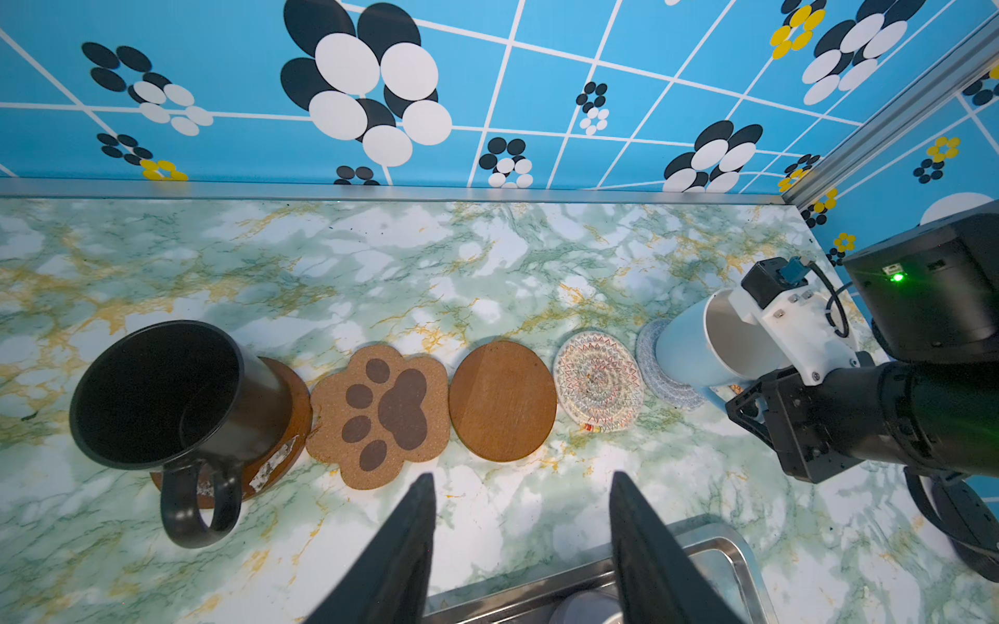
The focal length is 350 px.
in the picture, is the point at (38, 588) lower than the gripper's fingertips yes
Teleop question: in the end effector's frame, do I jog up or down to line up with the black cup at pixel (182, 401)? down
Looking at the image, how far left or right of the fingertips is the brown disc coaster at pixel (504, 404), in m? 0.011 to the left
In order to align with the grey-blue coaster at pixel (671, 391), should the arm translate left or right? right
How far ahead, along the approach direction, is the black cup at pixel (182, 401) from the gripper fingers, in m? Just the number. 0.143
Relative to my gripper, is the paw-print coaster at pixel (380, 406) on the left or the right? left
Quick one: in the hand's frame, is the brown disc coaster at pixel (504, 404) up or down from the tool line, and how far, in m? 0.162 down
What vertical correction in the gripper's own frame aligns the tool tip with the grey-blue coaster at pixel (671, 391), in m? 0.187 down
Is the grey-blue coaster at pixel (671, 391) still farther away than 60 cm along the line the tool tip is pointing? no
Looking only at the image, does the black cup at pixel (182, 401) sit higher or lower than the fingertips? higher
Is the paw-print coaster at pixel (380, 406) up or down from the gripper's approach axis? down
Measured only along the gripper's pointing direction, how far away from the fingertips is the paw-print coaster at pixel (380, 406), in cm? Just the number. 18.3
